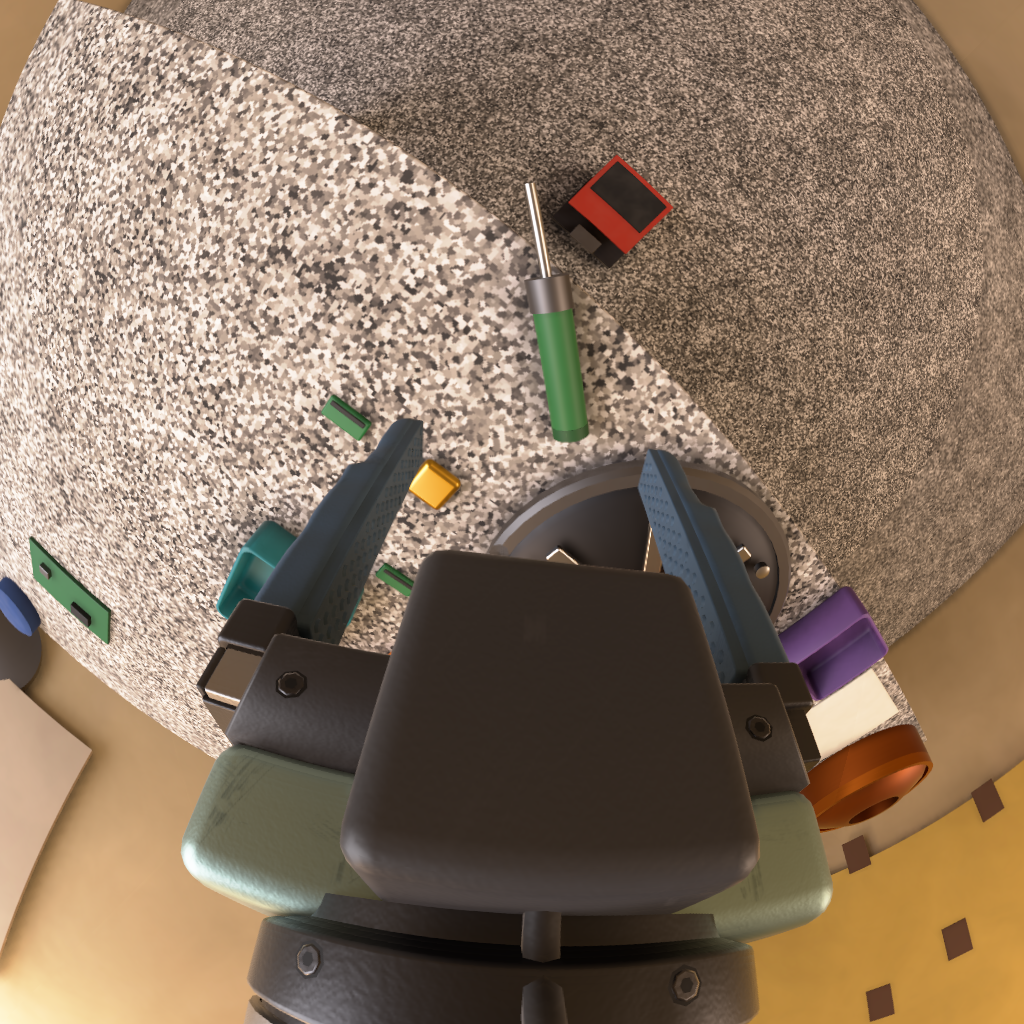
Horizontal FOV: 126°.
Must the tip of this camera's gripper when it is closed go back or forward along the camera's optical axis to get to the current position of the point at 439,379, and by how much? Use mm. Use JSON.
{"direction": "forward", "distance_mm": 130}

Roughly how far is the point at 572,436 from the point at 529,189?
15.3 centimetres

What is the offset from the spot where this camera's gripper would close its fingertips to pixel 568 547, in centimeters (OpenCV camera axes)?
(3.3, 4.7, 16.7)

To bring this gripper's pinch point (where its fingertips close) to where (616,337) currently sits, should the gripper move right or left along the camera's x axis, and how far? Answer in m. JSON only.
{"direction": "right", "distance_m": 0.058}

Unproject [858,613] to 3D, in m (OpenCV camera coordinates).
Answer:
(0.318, 0.093, 0.338)

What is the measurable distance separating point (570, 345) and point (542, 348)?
0.055 ft

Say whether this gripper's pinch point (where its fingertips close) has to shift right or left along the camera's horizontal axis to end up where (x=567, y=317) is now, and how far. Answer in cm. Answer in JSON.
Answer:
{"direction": "right", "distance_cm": 2.4}

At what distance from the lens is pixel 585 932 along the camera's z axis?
0.028 meters

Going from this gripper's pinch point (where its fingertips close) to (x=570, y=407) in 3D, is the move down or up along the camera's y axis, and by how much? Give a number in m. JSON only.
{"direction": "up", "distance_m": 0.043}

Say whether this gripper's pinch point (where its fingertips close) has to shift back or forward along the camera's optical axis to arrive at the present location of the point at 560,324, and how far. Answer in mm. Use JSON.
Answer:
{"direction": "forward", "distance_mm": 83}

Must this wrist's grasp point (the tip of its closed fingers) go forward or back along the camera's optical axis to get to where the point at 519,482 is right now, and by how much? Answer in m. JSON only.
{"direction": "forward", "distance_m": 0.168}

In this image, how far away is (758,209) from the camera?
77.8 cm

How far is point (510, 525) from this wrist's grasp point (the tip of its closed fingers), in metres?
0.169

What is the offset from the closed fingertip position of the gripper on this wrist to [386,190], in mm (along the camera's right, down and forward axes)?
(-85, -175, 63)

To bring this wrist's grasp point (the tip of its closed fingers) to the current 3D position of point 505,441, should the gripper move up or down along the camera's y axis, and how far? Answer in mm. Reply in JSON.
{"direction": "up", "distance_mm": 27}

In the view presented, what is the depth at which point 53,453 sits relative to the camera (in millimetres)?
343

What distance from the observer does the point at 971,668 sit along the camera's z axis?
1.093 metres

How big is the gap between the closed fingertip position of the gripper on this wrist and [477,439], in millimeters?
158

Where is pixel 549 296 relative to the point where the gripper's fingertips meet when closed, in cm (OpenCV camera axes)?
(1.3, -9.9, 7.3)

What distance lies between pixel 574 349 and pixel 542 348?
0.019m
